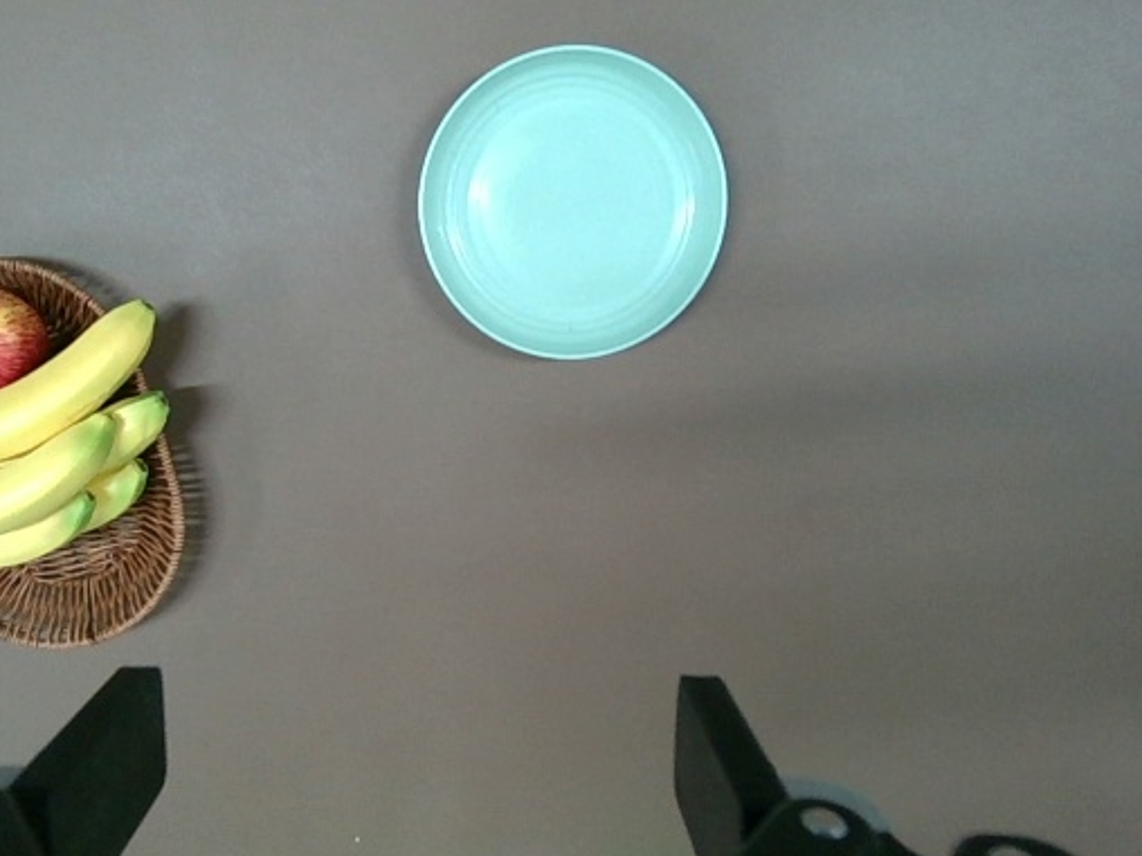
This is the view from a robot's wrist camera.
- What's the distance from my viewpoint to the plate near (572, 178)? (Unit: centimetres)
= 57.5
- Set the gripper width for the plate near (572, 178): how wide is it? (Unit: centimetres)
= 19.8
